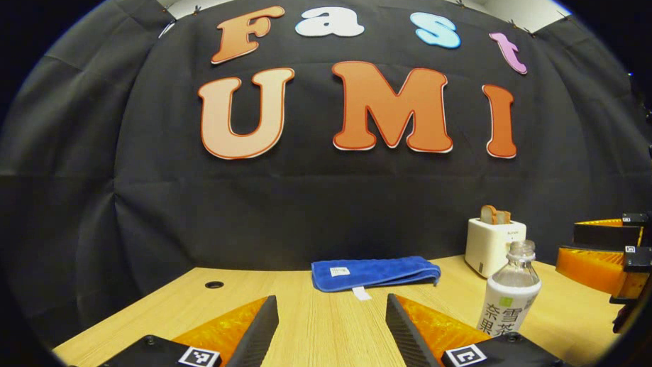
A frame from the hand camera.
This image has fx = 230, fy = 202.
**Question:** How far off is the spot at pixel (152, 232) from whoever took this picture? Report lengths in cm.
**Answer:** The spot at pixel (152, 232) lies at roughly 56.0 centimeters from the camera.

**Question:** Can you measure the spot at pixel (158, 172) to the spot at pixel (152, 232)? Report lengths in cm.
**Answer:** A string stretched from the spot at pixel (158, 172) to the spot at pixel (152, 232) would measure 21.9 centimeters.

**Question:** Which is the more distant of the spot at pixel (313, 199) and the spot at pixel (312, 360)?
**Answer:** Of the spot at pixel (313, 199) and the spot at pixel (312, 360), the one sitting further away is the spot at pixel (313, 199).

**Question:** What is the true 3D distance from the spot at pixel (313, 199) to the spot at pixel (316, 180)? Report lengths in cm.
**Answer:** distance from the spot at pixel (313, 199) to the spot at pixel (316, 180) is roughly 6.0 centimeters

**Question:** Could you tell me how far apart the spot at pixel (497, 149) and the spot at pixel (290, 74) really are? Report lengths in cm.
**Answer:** The vector from the spot at pixel (497, 149) to the spot at pixel (290, 74) has a length of 72.1 centimeters.

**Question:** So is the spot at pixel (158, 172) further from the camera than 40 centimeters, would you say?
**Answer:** Yes.

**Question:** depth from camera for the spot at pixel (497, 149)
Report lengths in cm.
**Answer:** The camera is separated from the spot at pixel (497, 149) by 60.0 centimeters.

